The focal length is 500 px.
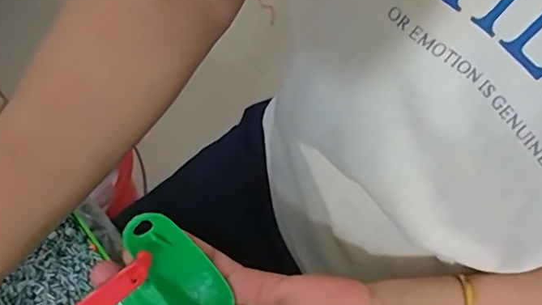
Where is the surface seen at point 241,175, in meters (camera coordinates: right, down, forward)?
(-0.029, 0.025, 0.498)

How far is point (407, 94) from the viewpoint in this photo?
0.694 ft

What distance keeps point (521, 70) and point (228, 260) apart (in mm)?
167

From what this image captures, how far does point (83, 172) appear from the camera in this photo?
0.898 ft

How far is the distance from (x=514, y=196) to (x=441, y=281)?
0.290 feet

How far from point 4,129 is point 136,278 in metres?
0.096

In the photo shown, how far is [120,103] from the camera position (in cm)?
28.7

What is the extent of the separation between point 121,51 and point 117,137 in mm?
46

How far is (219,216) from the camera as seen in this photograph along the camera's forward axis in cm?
48.8

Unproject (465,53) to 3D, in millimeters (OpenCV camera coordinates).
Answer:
(73, -36, 193)

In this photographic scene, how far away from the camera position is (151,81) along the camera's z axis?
0.985 feet

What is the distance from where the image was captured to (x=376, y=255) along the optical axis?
31.2 centimetres

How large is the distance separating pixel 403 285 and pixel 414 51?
13.4cm

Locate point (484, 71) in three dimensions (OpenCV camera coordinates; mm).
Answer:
(80, -29, 192)

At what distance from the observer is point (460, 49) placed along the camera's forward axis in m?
0.193

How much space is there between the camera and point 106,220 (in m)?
0.358

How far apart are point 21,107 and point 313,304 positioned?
0.175 metres

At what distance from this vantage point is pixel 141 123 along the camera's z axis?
0.986 feet
